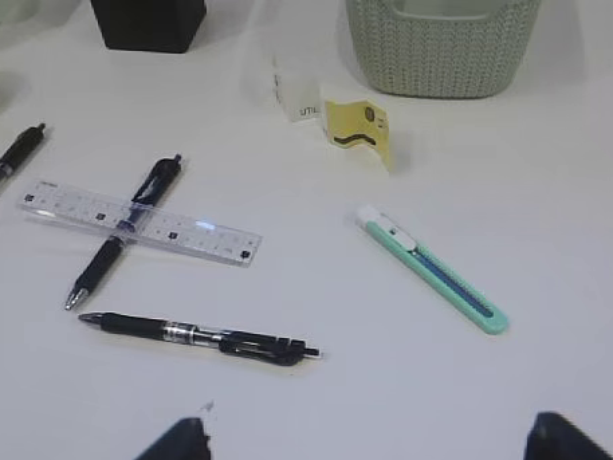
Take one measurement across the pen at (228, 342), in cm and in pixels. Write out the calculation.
Real span ≈ 14.6 cm
Endpoints: (84, 322), (319, 356)
Span in the image = sqrt((319 - 84)^2 + (356 - 322)^2) = 237 px
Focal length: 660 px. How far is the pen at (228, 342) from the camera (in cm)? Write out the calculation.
Depth = focal length * real span / span in the image = 660 * 14.6 / 237 = 40.7 cm
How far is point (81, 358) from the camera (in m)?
0.39
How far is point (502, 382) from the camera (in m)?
0.38
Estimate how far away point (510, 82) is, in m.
0.54
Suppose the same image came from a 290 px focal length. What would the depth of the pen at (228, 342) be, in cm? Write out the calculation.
Depth = focal length * real span / span in the image = 290 * 14.6 / 237 = 17.9 cm
